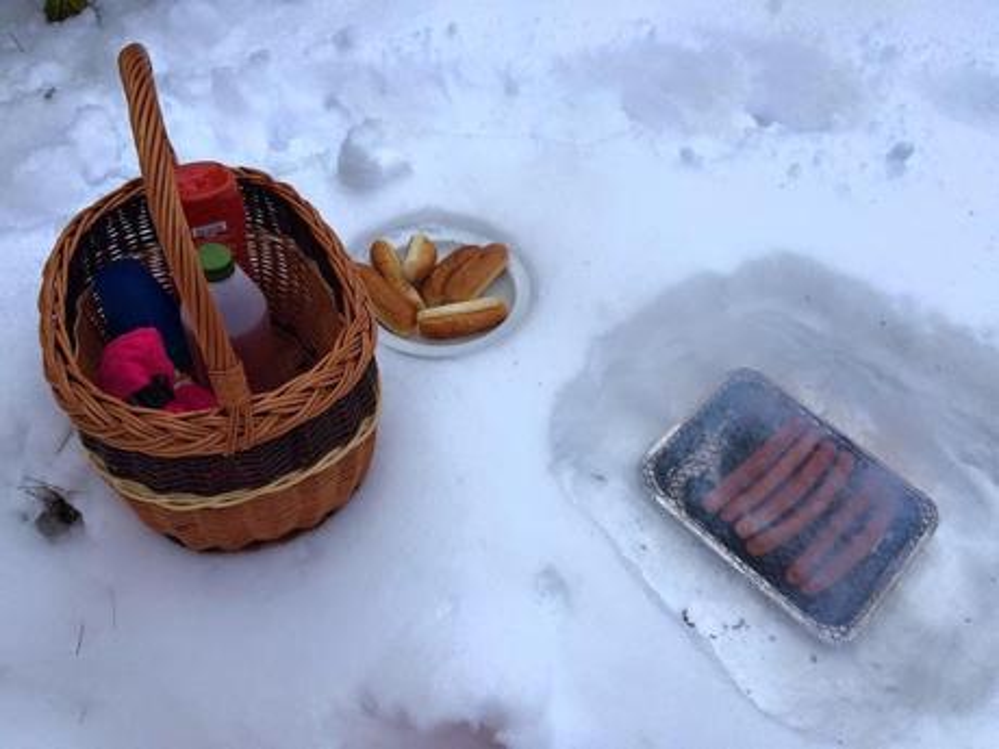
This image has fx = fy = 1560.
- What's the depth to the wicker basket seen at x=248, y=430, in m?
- 1.266 metres.
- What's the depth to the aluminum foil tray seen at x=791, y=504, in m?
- 1.557 metres.
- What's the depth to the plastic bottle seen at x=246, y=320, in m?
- 1.443 metres.
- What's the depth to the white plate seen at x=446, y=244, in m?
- 1.747 metres.
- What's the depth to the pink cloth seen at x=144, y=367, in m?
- 1.365 metres.
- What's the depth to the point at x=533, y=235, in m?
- 1.744 metres.
